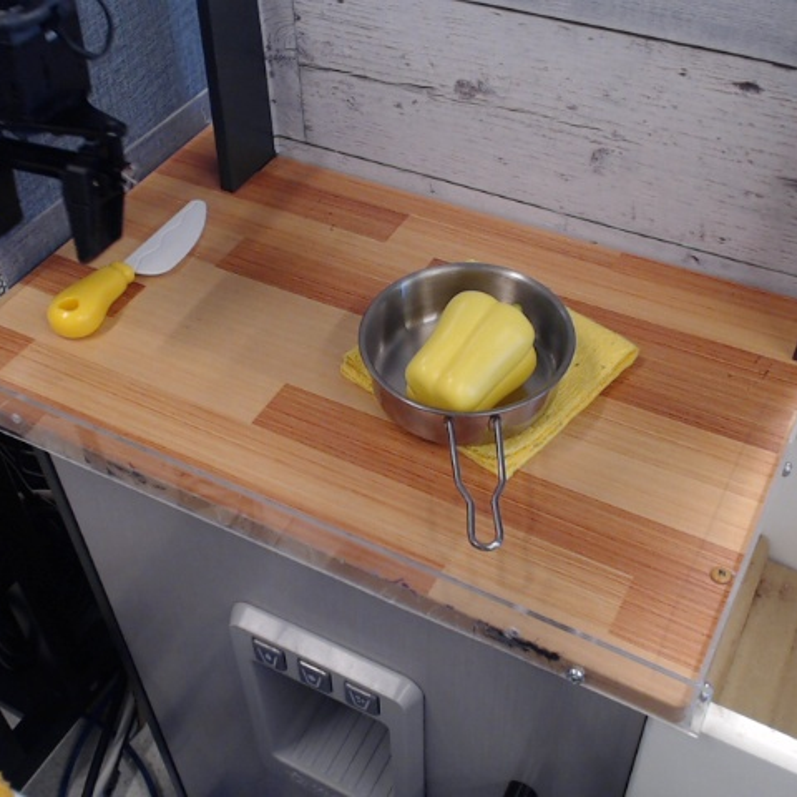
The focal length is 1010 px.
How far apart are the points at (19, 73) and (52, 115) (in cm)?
2.6
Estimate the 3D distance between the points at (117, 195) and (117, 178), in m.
0.03
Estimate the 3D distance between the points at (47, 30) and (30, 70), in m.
0.02
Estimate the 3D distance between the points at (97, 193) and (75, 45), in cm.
6.6
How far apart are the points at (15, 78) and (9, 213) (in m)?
0.09
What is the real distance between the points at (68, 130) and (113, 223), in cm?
5.7
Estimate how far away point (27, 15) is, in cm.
41.0
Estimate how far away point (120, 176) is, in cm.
44.3
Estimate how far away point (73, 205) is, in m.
0.45
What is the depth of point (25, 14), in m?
0.41
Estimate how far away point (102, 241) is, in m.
0.48
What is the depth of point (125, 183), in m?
0.45
